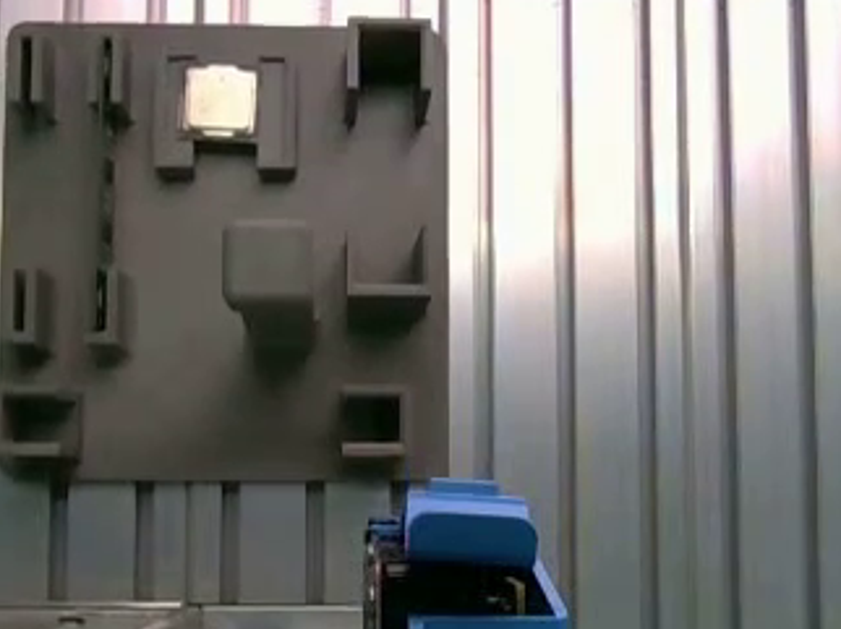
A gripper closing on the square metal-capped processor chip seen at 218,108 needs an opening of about 3 cm.
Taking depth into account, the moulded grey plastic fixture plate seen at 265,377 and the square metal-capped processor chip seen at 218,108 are 12 cm apart.
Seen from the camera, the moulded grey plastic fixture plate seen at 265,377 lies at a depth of 48 cm.
